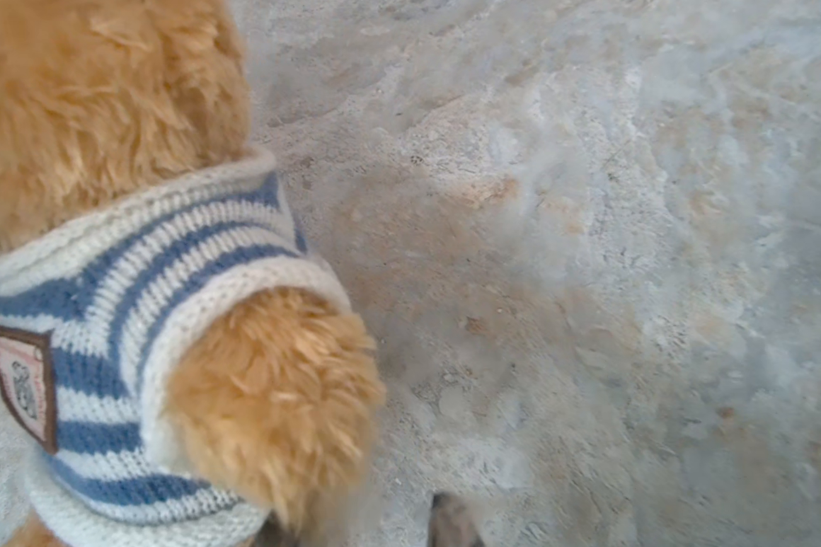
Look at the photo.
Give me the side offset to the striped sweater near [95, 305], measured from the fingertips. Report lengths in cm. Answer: left: 5.7 cm
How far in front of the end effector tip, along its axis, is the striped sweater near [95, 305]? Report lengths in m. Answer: 0.030 m
